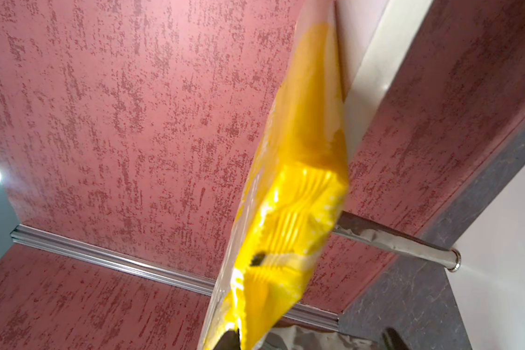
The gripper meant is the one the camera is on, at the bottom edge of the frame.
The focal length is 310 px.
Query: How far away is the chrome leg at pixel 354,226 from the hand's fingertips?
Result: Around 33.7 cm, I'd say.
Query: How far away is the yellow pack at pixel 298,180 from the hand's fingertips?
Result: Around 4.9 cm, I'd say.
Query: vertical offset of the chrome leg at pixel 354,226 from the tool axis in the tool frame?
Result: It's 17.0 cm down.
